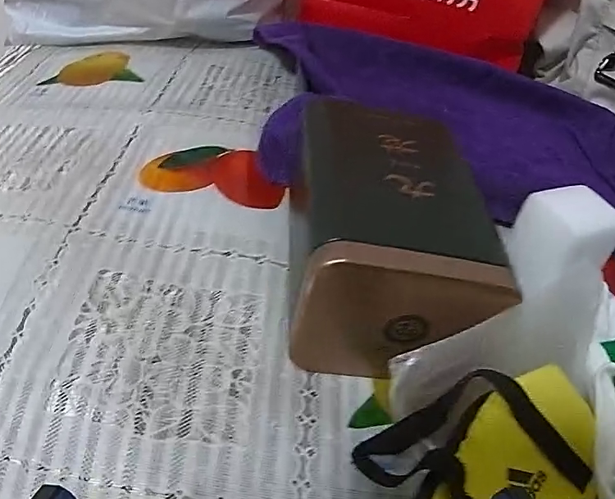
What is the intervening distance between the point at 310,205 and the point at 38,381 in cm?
12.4

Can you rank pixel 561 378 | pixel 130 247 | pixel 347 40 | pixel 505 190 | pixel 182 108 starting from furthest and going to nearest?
pixel 347 40 > pixel 182 108 > pixel 505 190 > pixel 130 247 > pixel 561 378

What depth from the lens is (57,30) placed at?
39.1 centimetres

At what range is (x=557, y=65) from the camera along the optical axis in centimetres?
48.8

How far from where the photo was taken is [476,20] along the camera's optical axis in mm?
439

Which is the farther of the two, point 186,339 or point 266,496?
point 186,339

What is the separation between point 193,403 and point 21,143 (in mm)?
218

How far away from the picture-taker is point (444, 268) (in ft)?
0.549

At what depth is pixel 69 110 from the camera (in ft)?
1.041

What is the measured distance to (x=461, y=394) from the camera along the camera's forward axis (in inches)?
6.75

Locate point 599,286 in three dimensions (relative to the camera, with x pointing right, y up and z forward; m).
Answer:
(0.128, -0.011, 0.195)

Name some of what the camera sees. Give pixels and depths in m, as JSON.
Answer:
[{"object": "yellow bag", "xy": [487, 447], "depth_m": 0.158}]

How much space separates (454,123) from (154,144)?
0.764ft

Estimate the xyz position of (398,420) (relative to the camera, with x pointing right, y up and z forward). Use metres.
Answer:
(0.034, -0.062, 0.177)

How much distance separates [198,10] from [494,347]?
36.0cm

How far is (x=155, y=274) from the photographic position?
8.71 inches

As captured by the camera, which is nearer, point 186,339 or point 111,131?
point 186,339

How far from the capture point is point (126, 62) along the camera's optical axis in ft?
1.244
